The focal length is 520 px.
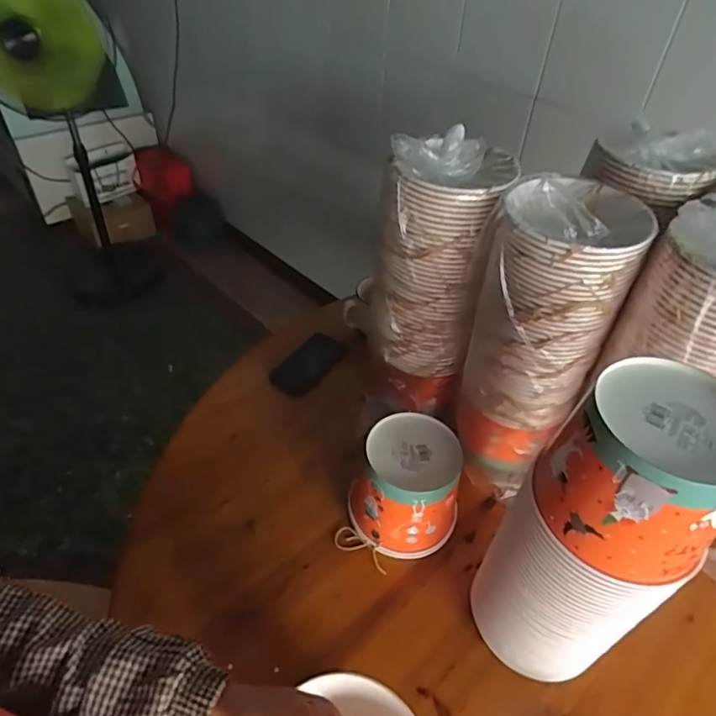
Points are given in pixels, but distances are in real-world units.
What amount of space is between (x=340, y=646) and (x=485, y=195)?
582 mm

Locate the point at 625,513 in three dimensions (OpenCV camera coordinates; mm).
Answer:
(210, 122, 408)

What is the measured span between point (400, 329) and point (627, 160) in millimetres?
367

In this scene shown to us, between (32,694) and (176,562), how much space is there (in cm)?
41.8

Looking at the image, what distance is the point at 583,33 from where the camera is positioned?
1.069m

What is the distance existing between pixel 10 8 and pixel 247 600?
164.3 cm

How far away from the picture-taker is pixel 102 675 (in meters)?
0.315

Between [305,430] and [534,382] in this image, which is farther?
[305,430]

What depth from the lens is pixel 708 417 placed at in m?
0.420

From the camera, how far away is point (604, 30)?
1.044 metres

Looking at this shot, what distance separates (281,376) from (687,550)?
2.294 feet

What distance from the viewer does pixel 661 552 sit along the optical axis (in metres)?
0.420

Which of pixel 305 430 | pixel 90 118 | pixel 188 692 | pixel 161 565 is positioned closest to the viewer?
pixel 188 692

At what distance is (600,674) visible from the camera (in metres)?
0.644

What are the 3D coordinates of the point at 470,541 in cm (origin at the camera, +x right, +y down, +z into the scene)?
(16.6, 27.3, 77.2)

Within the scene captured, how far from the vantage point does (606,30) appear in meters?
1.042

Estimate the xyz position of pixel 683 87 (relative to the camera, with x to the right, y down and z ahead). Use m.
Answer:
(0.615, -0.511, 0.984)

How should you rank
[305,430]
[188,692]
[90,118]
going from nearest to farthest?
[188,692]
[305,430]
[90,118]

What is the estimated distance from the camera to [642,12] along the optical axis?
3.254ft

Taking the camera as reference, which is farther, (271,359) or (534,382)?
(271,359)

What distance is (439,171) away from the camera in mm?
623

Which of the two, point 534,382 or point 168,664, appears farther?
point 534,382

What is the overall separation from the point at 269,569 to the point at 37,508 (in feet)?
4.315
